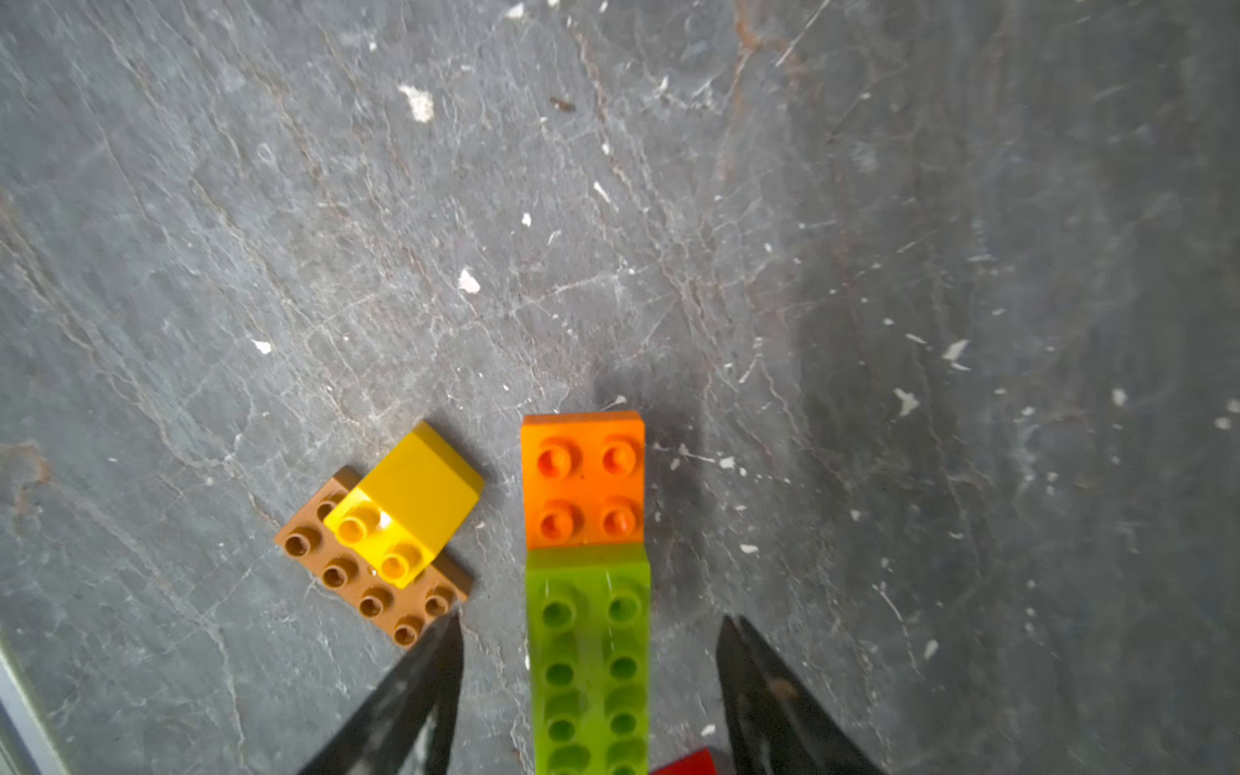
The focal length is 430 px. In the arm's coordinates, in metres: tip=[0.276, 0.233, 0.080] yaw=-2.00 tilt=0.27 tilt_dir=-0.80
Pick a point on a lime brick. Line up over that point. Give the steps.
Lime brick: pixel (588, 585)
Spot straight below the gripper: (595, 605)
Offset right in the image ≈ -0.002 m
Offset up in the image ≈ 0.005 m
Image right, in the arm's axes = (cos(yaw), sin(yaw)) = (cos(-2.00), sin(-2.00)) = (-0.416, -0.909)
Image up, in the arm's axes = (-sin(yaw), cos(yaw)) = (0.909, -0.416)
Move = offset right × image right + offset up × image up = -0.002 × (-0.416, -0.909) + 0.005 × (0.909, -0.416) = (0.005, 0.000) m
Target = tip + move = (0.276, 0.233) + (0.005, 0.000) = (0.281, 0.233) m
Distance to move = √(0.005² + 0.000²) = 0.005 m
Lined up to begin with (within 0.02 m)? 0.005 < 0.02, so yes
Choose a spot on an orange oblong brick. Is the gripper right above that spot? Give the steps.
Orange oblong brick: pixel (583, 453)
Spot straight below the gripper: (595, 605)
Offset right in the image ≈ -0.002 m
Offset up in the image ≈ 0.032 m
Image right, in the arm's axes = (cos(yaw), sin(yaw)) = (cos(-2.00), sin(-2.00)) = (-0.416, -0.909)
Image up, in the arm's axes = (-sin(yaw), cos(yaw)) = (0.909, -0.416)
Move = offset right × image right + offset up × image up = -0.002 × (-0.416, -0.909) + 0.032 × (0.909, -0.416) = (0.030, -0.011) m
Target = tip + move = (0.276, 0.233) + (0.030, -0.011) = (0.306, 0.222) m
Distance to move = √(0.030² + (-0.011)²) = 0.032 m
Lined up (within 0.02 m)? 0.032 ≥ 0.02, so no
